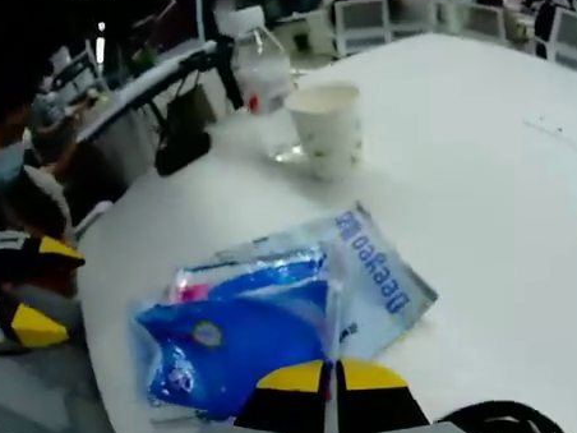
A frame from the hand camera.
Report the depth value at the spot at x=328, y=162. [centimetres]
approximately 23.6 centimetres

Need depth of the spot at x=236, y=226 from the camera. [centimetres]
approximately 25.4 centimetres

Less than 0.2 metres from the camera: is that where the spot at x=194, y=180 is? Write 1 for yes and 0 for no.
0

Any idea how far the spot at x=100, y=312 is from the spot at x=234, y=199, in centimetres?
approximately 20.3 centimetres

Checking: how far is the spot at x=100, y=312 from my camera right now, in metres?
approximately 0.236 metres

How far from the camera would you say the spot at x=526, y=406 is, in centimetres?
approximately 7.3 centimetres

